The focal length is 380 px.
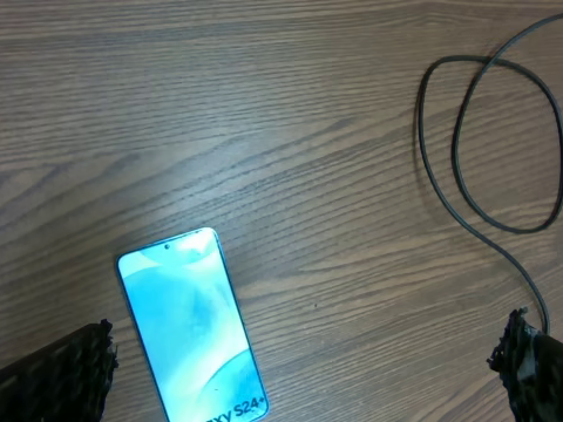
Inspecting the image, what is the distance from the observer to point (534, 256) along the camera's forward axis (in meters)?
0.406

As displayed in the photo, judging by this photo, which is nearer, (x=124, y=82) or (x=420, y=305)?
(x=124, y=82)

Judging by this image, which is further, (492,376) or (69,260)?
(492,376)

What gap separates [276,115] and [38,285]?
0.713ft

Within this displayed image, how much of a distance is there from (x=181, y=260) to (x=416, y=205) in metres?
0.222

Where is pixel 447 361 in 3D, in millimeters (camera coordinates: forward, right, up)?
(367, 164, -148)

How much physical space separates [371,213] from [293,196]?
3.00 inches

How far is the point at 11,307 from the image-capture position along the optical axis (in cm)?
26.2

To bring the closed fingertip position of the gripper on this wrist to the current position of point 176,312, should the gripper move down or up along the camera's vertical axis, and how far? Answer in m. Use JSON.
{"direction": "down", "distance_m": 0.041}

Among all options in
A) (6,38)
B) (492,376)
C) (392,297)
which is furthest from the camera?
(492,376)

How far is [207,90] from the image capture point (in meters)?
0.306

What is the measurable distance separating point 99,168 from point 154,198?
0.144 ft

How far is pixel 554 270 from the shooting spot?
414 mm

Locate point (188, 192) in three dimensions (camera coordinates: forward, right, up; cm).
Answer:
(29.9, -7.2, 1.4)

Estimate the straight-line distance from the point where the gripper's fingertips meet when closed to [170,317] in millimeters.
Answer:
212

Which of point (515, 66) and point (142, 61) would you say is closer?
point (142, 61)

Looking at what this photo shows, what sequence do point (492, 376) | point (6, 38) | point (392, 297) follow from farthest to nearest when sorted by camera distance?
point (492, 376), point (392, 297), point (6, 38)

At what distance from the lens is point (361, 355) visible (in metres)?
0.339

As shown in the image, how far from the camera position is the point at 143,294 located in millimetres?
279

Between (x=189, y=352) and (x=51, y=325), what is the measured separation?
0.097 m

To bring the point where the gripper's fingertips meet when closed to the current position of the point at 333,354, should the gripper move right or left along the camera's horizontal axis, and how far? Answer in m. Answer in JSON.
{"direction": "right", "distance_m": 0.043}

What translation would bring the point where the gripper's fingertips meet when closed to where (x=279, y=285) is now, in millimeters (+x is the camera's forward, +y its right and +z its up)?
(223, -4, -28)

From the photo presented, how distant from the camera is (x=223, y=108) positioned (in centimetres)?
30.9

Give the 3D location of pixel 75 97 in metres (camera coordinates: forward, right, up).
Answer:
(0.278, -0.148, 0.082)

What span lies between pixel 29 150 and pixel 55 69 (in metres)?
0.061

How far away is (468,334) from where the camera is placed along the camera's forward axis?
0.376 m

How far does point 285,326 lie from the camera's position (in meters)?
0.319
